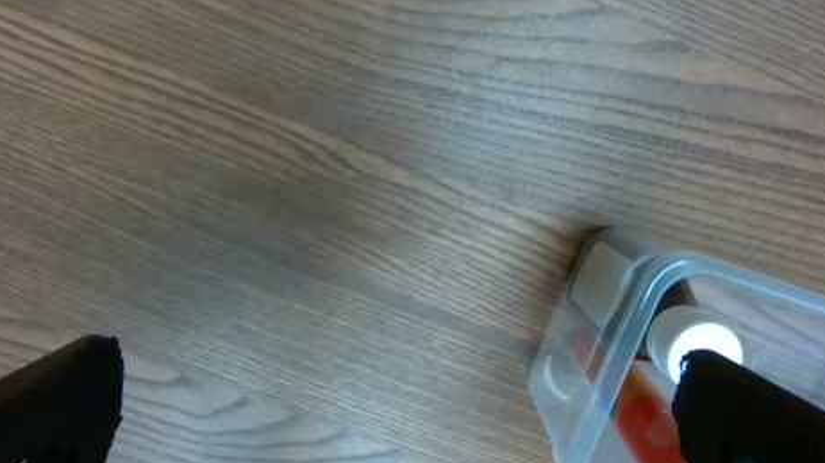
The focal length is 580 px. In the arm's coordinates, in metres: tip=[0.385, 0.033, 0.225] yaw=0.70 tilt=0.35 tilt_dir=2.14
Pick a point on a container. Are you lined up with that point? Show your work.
Container: at (816, 342)
Where the gripper would land: (375, 180)
Error right in the image ≈ 0.267 m
Error up in the image ≈ -0.096 m
Image right, in the arm's axes = (cos(yaw), sin(yaw)) = (cos(0.70), sin(0.70)) = (0.765, 0.644)
Image up, in the arm's axes = (-sin(yaw), cos(yaw)) = (-0.644, 0.765)
Move = error right × image right + error up × image up = 0.267 × (0.765, 0.644) + (-0.096) × (-0.644, 0.765) = (0.266, 0.099) m
Goal = tip + move = (0.385, 0.033) + (0.266, 0.099) = (0.651, 0.132) m
Distance to move = √(0.266² + 0.099²) = 0.284 m
Lined up (within 0.02 m)? 0.284 ≥ 0.02, so no
